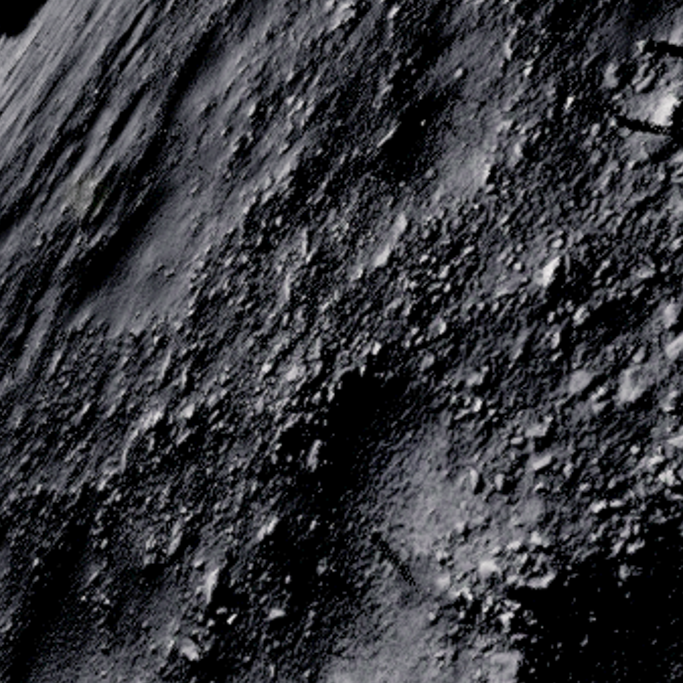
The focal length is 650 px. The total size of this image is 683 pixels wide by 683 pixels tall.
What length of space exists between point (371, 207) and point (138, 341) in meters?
1.81

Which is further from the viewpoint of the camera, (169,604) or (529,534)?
(169,604)

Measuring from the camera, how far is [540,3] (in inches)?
108

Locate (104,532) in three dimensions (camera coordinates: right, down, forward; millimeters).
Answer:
(-1287, 1027, 3376)

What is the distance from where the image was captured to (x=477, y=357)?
7.47 ft

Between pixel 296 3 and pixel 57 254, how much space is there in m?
3.12

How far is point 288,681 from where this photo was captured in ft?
7.49

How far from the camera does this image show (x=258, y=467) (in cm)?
277

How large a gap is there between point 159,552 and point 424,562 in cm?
145

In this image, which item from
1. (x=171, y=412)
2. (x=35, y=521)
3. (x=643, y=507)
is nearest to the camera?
(x=643, y=507)

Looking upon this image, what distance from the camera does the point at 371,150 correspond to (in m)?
3.09

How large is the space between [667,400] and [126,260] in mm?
3686

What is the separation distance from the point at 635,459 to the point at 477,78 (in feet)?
5.58

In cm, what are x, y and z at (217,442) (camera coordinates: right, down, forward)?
(-59, 47, 301)

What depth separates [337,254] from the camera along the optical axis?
295 cm

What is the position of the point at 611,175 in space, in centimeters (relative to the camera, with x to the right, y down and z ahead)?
(82, -53, 221)

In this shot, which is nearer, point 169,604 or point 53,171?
point 169,604

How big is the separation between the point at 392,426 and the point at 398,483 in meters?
0.21

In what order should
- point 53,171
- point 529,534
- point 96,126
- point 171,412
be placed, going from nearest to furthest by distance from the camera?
point 529,534, point 171,412, point 96,126, point 53,171

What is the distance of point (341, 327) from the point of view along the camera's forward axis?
108 inches

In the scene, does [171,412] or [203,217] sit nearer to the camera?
[171,412]

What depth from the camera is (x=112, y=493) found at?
346cm

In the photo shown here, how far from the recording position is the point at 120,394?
3.81 meters
